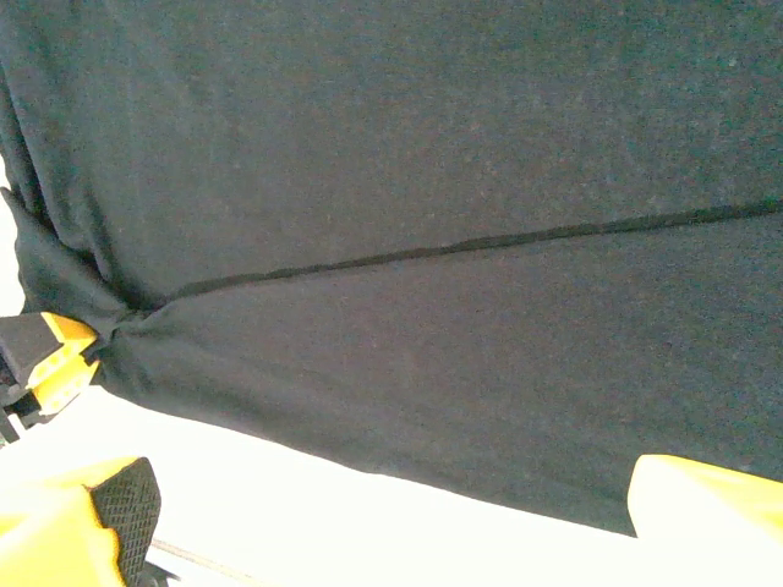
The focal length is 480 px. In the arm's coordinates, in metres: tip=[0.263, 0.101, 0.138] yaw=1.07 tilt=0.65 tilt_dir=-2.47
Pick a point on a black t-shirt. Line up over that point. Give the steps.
Black t-shirt: at (428, 147)
Spot straight below the gripper: (570, 329)
Offset right in the picture ~ -0.066 m
Offset up in the picture ~ 0.075 m
Picture right, in the arm's axes = (cos(yaw), sin(yaw)) = (cos(1.07), sin(1.07)) = (0.480, 0.877)
Picture up, in the arm's axes = (-sin(yaw), cos(yaw)) = (-0.877, 0.480)
Move = offset right * picture right + offset up * picture up = -0.066 * (0.480, 0.877) + 0.075 * (-0.877, 0.480) = (-0.097, -0.022) m
Target = tip + move = (0.263, 0.101) + (-0.097, -0.022) = (0.166, 0.079) m
Length of the move = sqrt((-0.097)**2 + (-0.022)**2) = 0.099 m
Lined up to begin with (within 0.02 m)? 0.099 >= 0.02, so no
